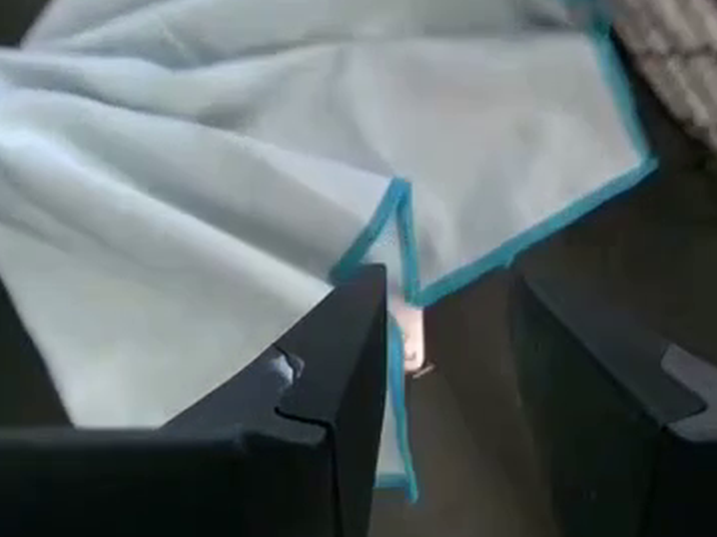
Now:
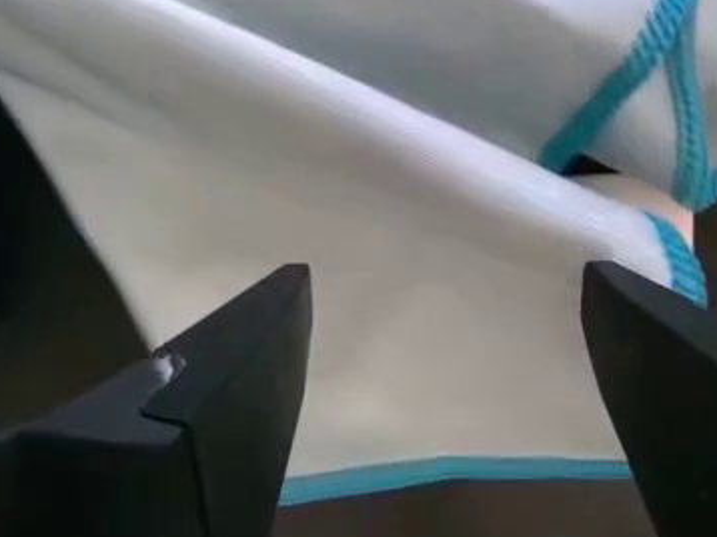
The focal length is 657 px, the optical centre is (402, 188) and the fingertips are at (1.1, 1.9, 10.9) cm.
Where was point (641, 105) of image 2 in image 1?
[381, 250]
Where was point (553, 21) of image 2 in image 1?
[331, 204]
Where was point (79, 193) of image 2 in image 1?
[23, 291]
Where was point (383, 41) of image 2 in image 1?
[241, 206]
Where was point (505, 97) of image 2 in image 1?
[308, 241]
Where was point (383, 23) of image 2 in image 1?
[241, 197]
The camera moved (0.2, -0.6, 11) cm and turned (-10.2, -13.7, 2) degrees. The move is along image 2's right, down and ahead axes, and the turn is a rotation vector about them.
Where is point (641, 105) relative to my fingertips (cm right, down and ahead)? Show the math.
In image 1: (381, 250)
Lens distortion: small
Corrected for the turn = (381, 250) rotated by (10.2, 13.7, -2) degrees = (541, 130)
Parallax in x = 541 - 641 = -100 px
Pixels from centre = 541 - 402 = 139 px
Depth = (focal length * move right - pixels from centre * move ahead) / parallax = (657 * 0.2 - 139 * 11) / (-100) = (131.4 - 1529) / (-100) = -1397.6 / (-100) = 14.0 cm
Right of the camera = (x - centre x) * depth / focal length = (641 - 402) * 14.0 / 657 = 5.1 cm
Down from the camera = (y - centre y) * depth / focal length = (105 - 188) * 14.0 / 657 = -1.8 cm
Offset = (right, down, depth) - fingertips = (5.1, -1.8, 14.0) - (1.1, 1.9, 10.9) = (4.0, -3.7, 3.1) cm
Is that point where the fingertips would close? no
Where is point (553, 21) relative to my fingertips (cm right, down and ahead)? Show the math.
In image 1: (331, 204)
Lens distortion: small
Corrected for the turn = (331, 204) rotated by (10.2, 13.7, -2) degrees = (488, 85)
Parallax in x = 488 - 553 = -65 px
Pixels from centre = 488 - 402 = 86 px
Depth = (focal length * move right - pixels from centre * move ahead) / parallax = (657 * 0.2 - 86 * 11) / (-65) = (131.4 - 946) / (-65) = -814.6 / (-65) = 12.5 cm
Right of the camera = (x - centre x) * depth / focal length = (553 - 402) * 12.5 / 657 = 2.9 cm
Down from the camera = (y - centre y) * depth / focal length = (21 - 188) * 12.5 / 657 = -3.2 cm
Offset = (right, down, depth) - fingertips = (2.9, -3.2, 12.5) - (1.1, 1.9, 10.9) = (1.8, -5.1, 1.6) cm
Is that point where the fingertips would close? no
